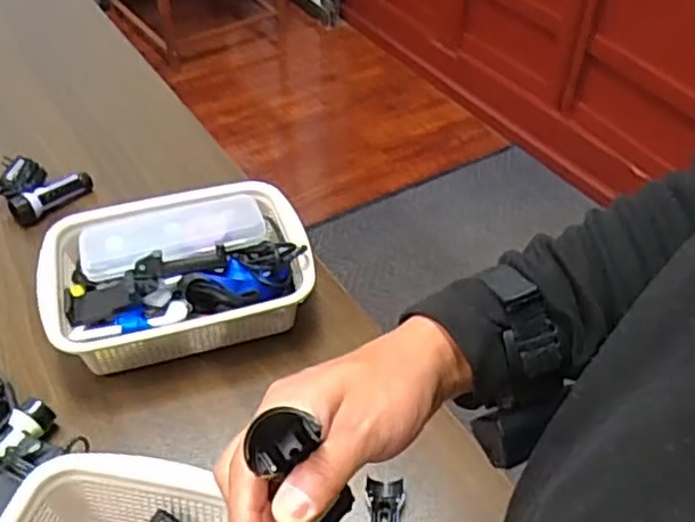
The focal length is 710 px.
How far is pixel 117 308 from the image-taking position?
2.244 ft

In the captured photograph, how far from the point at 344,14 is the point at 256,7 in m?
0.338

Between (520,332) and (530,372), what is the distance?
0.022 meters

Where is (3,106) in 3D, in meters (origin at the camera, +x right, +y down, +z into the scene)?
(-0.492, -0.221, 1.012)

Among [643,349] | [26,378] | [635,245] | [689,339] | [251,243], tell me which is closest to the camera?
[689,339]

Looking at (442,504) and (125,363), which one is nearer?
(442,504)

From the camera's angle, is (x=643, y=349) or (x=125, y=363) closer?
(x=643, y=349)

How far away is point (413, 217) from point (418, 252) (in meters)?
0.102

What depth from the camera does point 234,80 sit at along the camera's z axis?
7.540ft

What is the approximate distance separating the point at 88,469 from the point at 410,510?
26.5 centimetres

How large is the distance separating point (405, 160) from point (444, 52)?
1.319 ft

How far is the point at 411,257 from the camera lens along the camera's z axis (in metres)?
1.812

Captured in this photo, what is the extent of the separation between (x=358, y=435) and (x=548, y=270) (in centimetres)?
13.7

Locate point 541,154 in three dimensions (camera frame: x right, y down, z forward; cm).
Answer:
(56.7, -31.1, 206.4)

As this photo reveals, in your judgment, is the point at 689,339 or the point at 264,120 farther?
the point at 264,120

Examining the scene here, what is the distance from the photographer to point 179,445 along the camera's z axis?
65.2cm

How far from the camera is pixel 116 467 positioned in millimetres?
556

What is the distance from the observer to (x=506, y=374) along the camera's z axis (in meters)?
0.377

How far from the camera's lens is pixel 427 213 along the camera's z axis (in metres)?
1.891

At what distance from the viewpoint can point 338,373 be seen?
0.340 meters

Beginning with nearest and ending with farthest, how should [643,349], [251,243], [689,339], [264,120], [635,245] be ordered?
[689,339], [643,349], [635,245], [251,243], [264,120]

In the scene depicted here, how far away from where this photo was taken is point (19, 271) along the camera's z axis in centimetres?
80.2

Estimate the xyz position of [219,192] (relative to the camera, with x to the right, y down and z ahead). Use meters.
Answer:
(-0.144, -0.078, 0.795)
